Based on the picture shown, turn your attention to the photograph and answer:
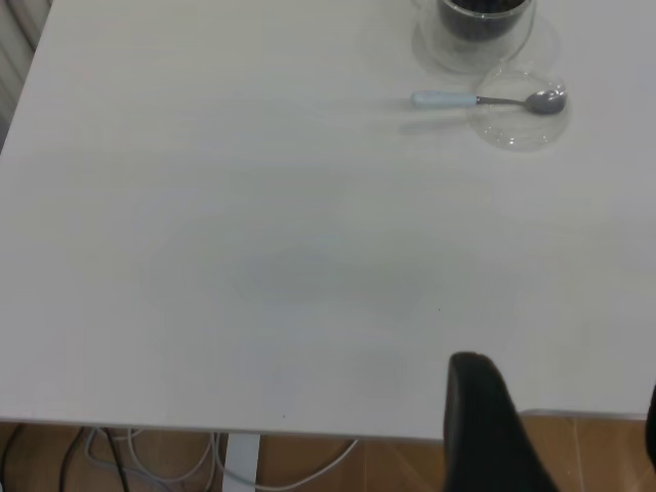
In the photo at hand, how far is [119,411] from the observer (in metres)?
0.46

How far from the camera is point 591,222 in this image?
0.52m

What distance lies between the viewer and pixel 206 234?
1.712 ft

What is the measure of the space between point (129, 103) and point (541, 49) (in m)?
0.39

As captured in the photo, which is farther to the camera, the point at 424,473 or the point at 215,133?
the point at 424,473

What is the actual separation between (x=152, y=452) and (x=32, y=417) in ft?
2.63

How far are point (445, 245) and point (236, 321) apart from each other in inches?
7.06

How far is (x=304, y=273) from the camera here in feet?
1.66

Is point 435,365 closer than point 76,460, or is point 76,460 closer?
point 435,365

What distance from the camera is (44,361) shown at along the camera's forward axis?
1.567ft

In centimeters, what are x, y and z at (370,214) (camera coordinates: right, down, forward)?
(3.0, -3.2, 52.7)

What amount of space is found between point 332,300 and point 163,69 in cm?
28.2

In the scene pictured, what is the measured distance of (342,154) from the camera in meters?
0.55

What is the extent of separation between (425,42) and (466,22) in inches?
3.13

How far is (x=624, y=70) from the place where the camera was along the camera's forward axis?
1.915 ft

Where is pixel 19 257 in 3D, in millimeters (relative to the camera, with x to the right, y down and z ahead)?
(-256, 4, 514)

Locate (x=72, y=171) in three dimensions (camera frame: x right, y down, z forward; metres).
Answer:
(-0.227, -0.071, 0.548)

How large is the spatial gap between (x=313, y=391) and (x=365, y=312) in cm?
7.3

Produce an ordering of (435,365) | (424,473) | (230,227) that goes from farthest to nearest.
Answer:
(424,473), (230,227), (435,365)

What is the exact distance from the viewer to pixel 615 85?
0.58m

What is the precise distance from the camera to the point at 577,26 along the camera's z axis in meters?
0.61

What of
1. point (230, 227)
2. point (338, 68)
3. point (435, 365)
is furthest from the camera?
point (338, 68)
